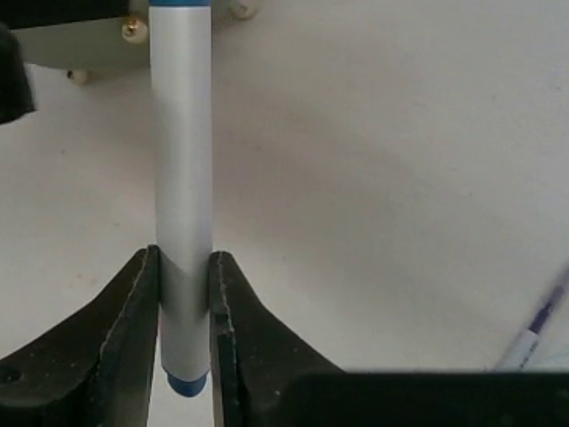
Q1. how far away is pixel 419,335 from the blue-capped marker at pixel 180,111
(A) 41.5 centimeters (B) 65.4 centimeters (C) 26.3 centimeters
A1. (C) 26.3 centimeters

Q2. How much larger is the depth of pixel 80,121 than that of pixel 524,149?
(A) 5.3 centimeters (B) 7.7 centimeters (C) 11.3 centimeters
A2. (C) 11.3 centimeters

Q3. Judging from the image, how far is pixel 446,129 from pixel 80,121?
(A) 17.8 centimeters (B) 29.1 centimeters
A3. (B) 29.1 centimeters

